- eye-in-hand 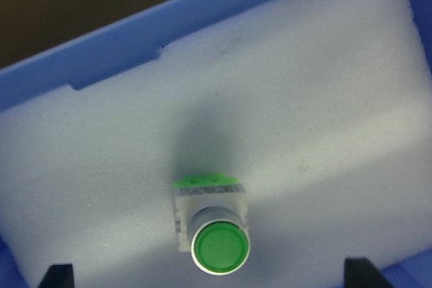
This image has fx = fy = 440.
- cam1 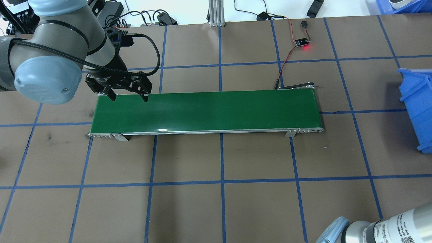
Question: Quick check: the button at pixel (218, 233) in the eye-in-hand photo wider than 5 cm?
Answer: No

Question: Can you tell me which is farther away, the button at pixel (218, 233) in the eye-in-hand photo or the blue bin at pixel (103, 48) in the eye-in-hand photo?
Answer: My answer is the button.

